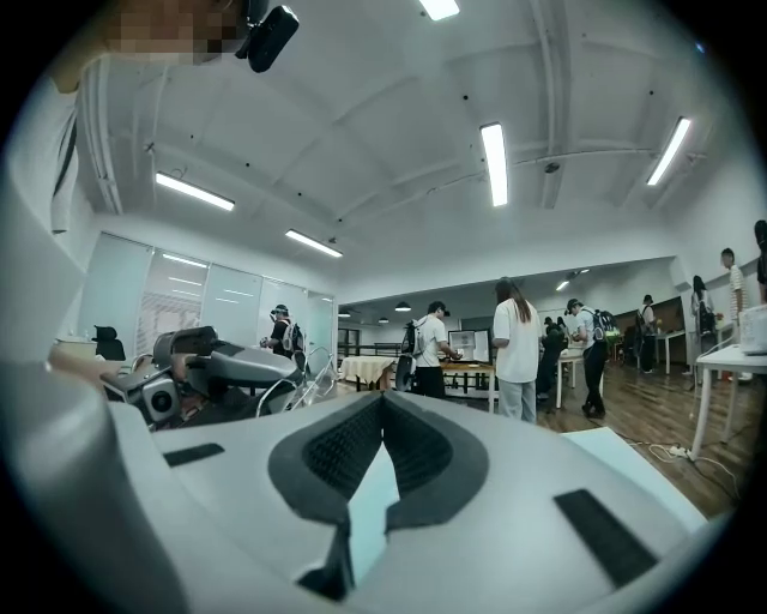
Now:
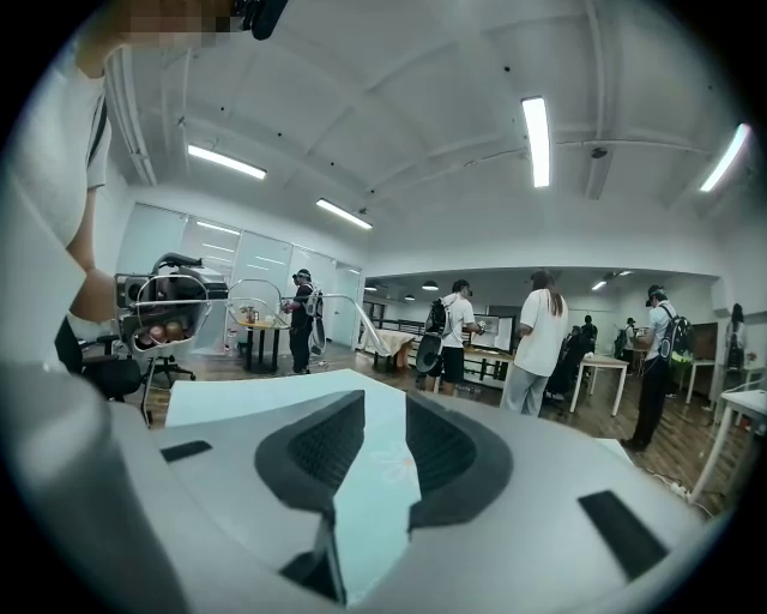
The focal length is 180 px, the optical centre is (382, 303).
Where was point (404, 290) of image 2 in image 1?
[377, 314]
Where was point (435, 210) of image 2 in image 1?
[402, 235]
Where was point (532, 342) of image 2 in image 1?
[510, 351]
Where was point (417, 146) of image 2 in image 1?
[382, 176]
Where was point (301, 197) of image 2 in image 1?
[270, 228]
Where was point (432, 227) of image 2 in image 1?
[399, 251]
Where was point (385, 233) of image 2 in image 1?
[354, 260]
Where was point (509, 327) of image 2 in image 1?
[486, 339]
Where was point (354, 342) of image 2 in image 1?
[333, 372]
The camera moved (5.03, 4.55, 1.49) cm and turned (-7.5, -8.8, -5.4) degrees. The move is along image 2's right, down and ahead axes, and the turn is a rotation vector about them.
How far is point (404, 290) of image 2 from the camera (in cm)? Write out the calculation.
Match in image 1: (377, 314)
Lens distortion: small
With the camera's turn undone = (377, 314) rotated by (7.5, 8.8, 5.4) degrees = (405, 291)
Parallax in x = 405 - 404 = 1 px, too small to triangulate
Estimated depth ~ 589.8 cm
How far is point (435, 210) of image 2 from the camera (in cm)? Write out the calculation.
Match in image 1: (402, 235)
Lens distortion: too large to triangulate
Estimated depth ~ 402.5 cm
